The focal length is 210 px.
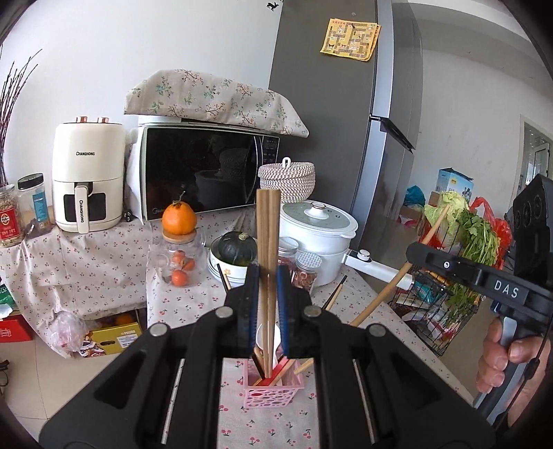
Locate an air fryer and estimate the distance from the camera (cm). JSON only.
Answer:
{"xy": [88, 180], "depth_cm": 38.4}

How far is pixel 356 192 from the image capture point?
0.717 meters

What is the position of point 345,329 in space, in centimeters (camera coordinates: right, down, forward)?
(2.9, 4.2, 6.8)

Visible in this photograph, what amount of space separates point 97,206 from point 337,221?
640 millimetres

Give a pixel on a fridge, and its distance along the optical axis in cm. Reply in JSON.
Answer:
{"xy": [328, 104], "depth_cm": 72.1}

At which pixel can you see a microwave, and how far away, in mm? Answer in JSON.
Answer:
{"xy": [204, 173], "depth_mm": 570}

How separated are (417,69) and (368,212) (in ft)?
3.261

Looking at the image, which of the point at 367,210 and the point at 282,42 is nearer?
the point at 367,210

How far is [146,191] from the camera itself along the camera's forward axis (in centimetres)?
46.6

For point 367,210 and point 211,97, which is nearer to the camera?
point 211,97

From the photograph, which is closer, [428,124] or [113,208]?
[113,208]

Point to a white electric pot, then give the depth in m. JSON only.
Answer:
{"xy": [316, 235], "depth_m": 0.471}

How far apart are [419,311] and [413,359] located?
68.0 cm

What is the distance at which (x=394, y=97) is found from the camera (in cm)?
56.9

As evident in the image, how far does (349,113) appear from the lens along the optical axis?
0.670 m

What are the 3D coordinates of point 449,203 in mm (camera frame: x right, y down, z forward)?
(469, -34, 394)

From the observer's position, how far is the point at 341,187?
0.755m

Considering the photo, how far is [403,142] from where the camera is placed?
823 millimetres

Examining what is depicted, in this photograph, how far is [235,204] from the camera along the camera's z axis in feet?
2.285

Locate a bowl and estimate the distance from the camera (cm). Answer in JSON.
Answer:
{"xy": [235, 271], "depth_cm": 47.2}

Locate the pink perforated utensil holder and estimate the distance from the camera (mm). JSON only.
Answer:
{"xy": [273, 389], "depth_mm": 195}

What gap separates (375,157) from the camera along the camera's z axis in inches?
25.18

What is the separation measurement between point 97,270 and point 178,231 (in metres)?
0.304
